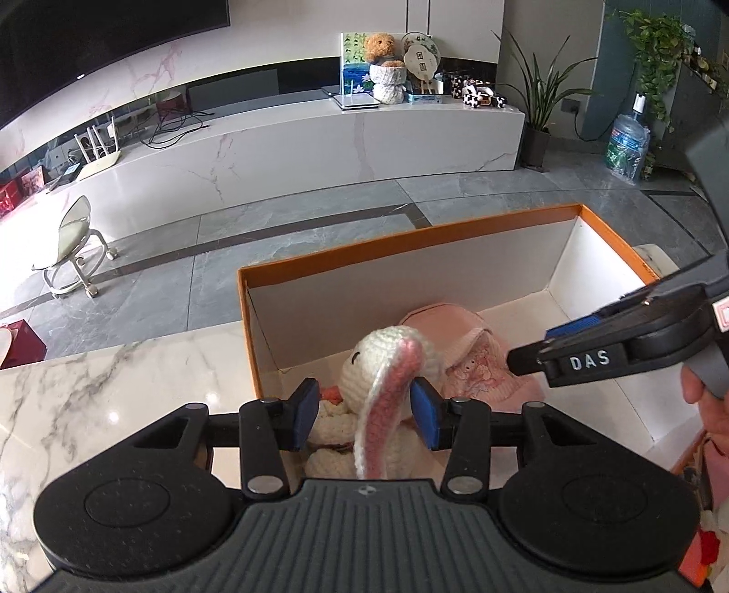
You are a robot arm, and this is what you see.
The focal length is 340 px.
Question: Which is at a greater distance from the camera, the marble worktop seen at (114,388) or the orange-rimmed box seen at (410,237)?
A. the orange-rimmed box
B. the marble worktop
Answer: B

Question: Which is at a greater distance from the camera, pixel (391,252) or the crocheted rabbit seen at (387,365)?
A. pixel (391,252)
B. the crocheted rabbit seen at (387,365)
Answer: A

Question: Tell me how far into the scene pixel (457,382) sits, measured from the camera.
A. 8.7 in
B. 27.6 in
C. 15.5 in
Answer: A

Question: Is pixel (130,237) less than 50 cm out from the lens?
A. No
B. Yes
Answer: A

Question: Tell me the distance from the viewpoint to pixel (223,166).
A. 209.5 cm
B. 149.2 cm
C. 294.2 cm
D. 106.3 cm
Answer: D

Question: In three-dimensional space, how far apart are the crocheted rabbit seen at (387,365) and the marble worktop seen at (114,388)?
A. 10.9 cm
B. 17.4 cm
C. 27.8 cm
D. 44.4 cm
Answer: C

